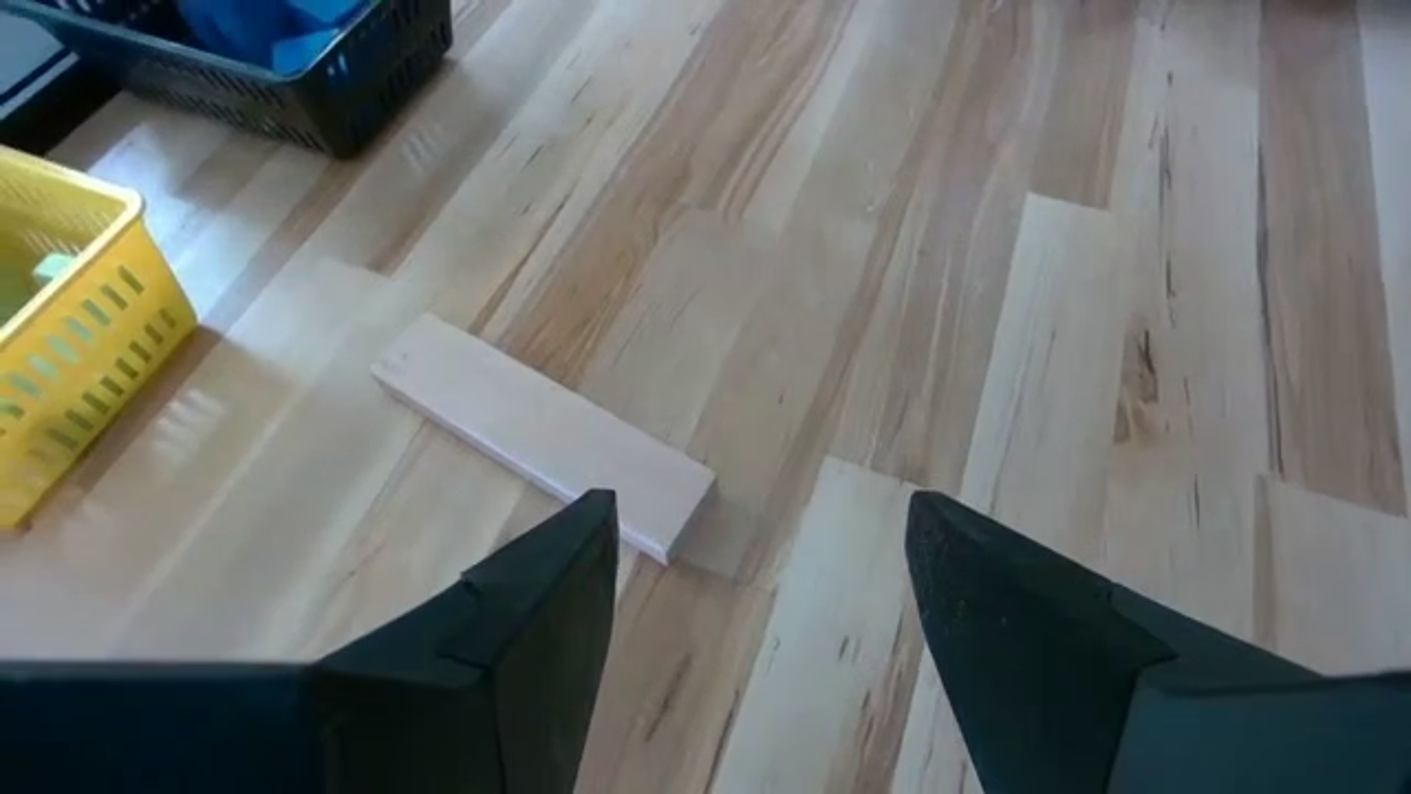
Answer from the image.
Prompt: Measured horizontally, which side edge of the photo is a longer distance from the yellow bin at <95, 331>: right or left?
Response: right

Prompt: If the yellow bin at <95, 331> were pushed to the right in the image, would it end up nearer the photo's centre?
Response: yes

